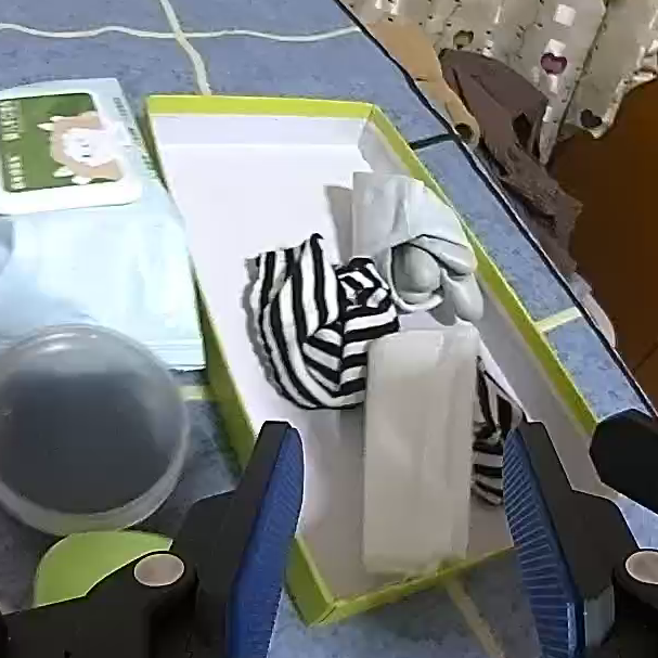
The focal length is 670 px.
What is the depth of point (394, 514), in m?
0.23
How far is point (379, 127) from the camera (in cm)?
41.9
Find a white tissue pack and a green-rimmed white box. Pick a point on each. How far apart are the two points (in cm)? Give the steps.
White tissue pack: at (418, 456), depth ≈ 24.5 cm
Green-rimmed white box: at (283, 110), depth ≈ 39.4 cm
Gap in the image plane ≈ 18.5 cm
Depth gap = 39.4 - 24.5 = 14.9 cm
Total distance = sqrt(gap in the image plane^2 + depth gap^2) = sqrt(18.5^2 + 14.9^2) = 23.8 cm
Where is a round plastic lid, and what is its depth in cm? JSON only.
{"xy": [77, 424], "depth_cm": 18.1}
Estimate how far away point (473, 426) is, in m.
0.25
